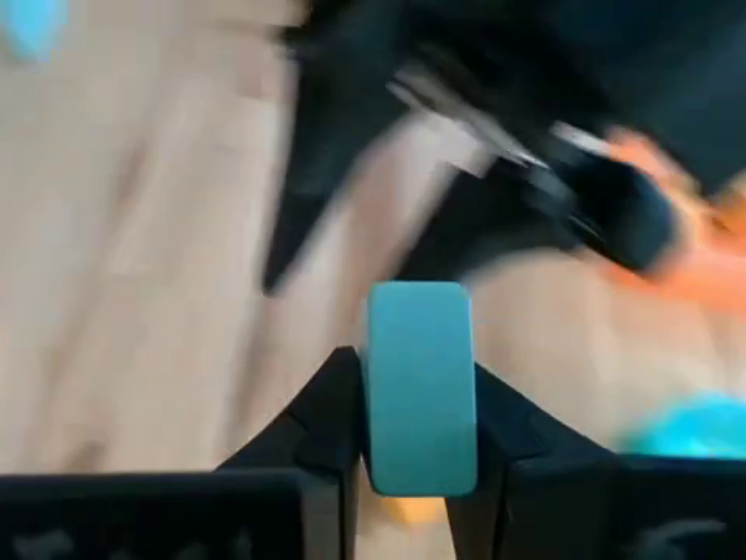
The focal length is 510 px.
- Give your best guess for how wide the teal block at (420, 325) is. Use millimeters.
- 16 millimetres.
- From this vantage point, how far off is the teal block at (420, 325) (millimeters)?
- 77 millimetres.
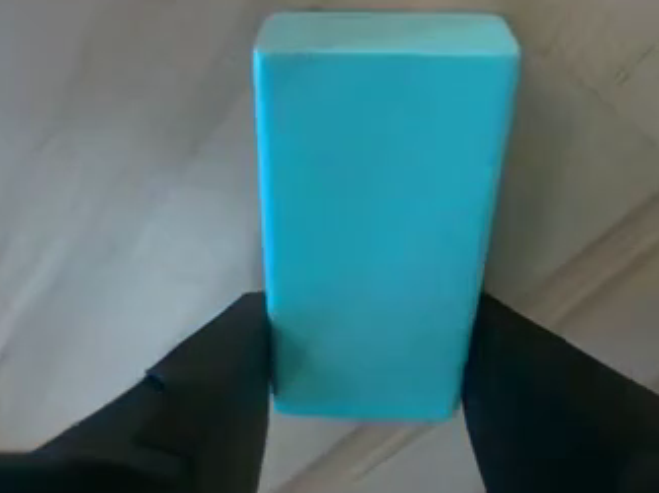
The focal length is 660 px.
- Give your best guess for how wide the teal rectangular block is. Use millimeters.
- 29 millimetres.
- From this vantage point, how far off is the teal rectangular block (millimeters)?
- 75 millimetres.
